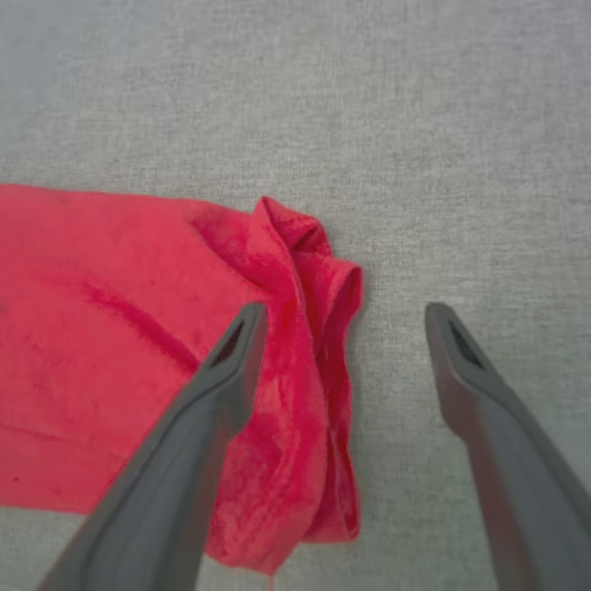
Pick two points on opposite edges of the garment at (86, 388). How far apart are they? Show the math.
Real size ≈ 13.4 cm
Opposite edges: (81, 512), (96, 193)
Apparent size = √((96 − 81)² + (512 − 193)²) = 319 px
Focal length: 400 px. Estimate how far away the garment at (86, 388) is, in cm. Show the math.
Depth = focal length × real size / apparent size = 400 × 13.4 / 319 = 16.8 cm
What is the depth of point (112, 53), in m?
0.208
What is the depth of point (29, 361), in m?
0.168
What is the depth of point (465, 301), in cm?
14.2
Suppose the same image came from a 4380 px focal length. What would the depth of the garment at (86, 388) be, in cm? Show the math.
Depth = focal length × real size / apparent size = 4380 × 13.4 / 319 = 184.0 cm
